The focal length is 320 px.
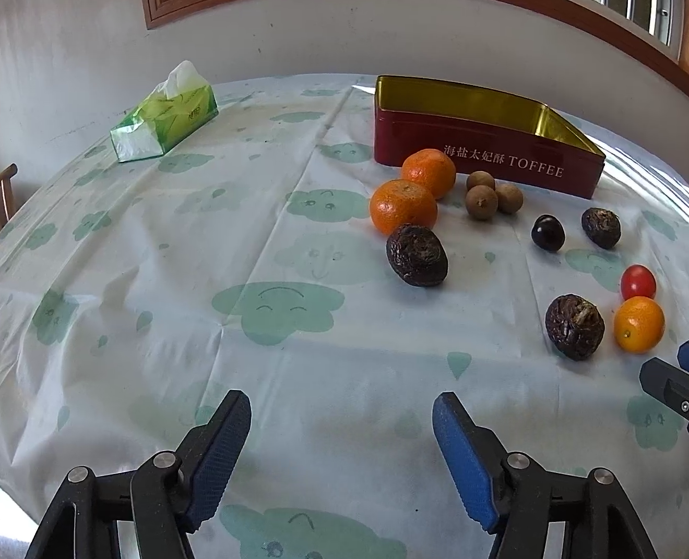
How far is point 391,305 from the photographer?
0.166 meters

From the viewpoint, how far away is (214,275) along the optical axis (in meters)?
0.183

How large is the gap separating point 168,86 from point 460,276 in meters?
0.404

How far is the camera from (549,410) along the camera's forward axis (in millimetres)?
120

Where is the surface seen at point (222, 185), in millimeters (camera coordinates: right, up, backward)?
(-105, 84, -258)

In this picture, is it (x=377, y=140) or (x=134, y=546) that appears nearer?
(x=134, y=546)

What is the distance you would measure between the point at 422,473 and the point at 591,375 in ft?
0.359

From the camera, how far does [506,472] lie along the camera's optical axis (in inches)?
2.50

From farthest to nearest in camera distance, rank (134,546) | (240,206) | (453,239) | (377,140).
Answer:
(377,140), (240,206), (453,239), (134,546)

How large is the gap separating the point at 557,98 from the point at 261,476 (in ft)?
2.856

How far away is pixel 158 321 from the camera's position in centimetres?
16.1

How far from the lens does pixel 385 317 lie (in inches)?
6.31

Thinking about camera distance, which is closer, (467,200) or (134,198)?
(467,200)

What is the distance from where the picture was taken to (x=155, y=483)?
0.055 m

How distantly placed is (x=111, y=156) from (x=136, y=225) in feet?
0.871

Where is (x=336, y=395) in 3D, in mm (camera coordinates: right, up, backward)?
(-3, -50, -133)

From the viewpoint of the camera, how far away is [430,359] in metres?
0.143

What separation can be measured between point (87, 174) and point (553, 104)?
93.2cm

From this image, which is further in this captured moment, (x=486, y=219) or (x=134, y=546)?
(x=486, y=219)

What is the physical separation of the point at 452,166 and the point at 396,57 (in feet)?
1.881

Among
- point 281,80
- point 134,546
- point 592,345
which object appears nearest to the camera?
point 134,546

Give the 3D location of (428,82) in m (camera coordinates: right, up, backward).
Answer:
(0.106, 0.253, -0.343)

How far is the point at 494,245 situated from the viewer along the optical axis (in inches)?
7.78
